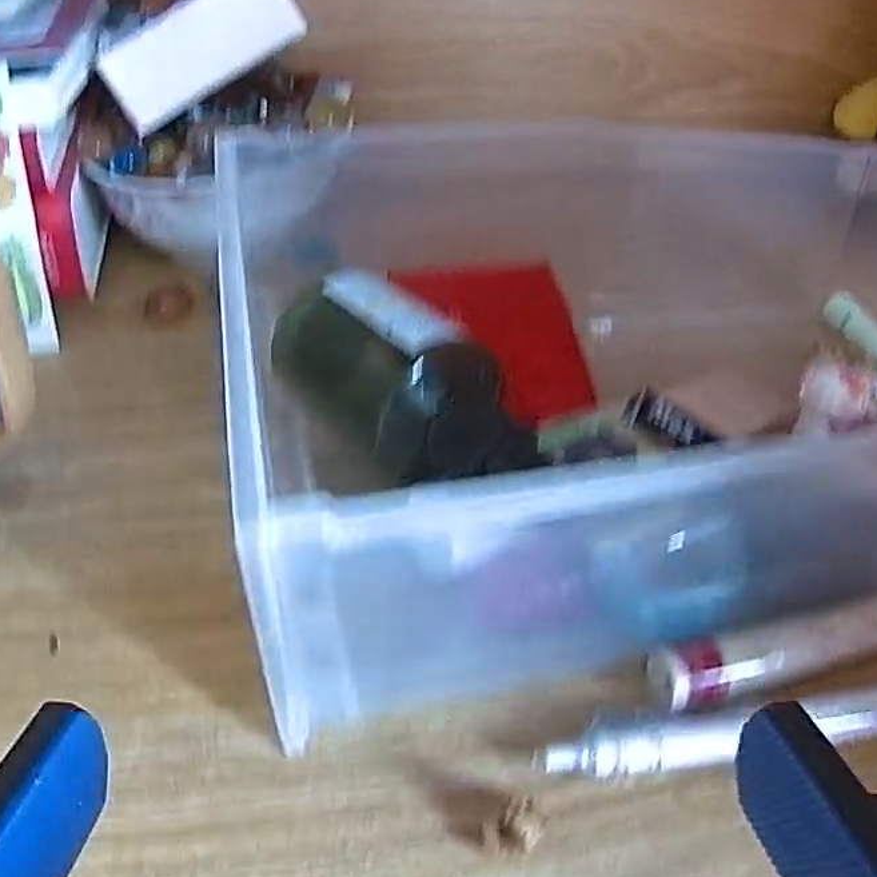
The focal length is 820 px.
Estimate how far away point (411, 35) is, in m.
0.336
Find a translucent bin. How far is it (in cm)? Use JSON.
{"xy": [693, 251], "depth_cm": 29.5}
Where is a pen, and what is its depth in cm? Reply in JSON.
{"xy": [626, 745], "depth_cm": 17.3}
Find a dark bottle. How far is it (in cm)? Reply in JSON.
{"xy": [382, 366], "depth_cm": 19.3}
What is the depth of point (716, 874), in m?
0.159
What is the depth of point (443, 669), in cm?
17.5
